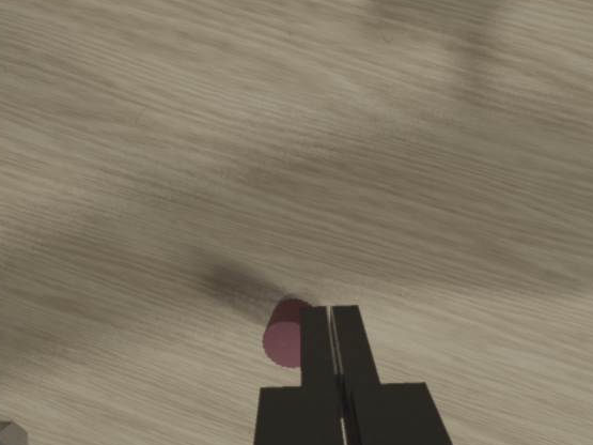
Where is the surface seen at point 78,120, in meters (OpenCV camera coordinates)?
(-0.119, -0.056, 0.189)

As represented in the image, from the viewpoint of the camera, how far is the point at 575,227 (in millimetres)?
164

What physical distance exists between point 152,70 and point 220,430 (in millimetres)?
230

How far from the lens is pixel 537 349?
0.186 metres

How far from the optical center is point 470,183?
0.166 meters

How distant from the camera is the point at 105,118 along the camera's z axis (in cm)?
18.7

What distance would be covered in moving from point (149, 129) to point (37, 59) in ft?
0.227

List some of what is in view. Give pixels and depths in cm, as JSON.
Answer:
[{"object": "nut", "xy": [8, 440], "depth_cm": 26.5}, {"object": "cap", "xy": [284, 334], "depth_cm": 18.2}]

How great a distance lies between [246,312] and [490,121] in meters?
0.164

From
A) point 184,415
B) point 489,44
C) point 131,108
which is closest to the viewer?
point 489,44

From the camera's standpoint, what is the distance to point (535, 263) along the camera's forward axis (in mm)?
172

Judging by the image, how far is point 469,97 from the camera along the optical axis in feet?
0.508

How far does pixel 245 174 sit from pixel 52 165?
0.377 feet

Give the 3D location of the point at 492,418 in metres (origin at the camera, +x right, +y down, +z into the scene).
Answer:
(0.113, 0.113, 0.204)

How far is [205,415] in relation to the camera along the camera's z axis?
0.240m

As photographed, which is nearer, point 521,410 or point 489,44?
point 489,44

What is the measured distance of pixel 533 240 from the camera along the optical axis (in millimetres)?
169

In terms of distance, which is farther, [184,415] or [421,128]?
[184,415]
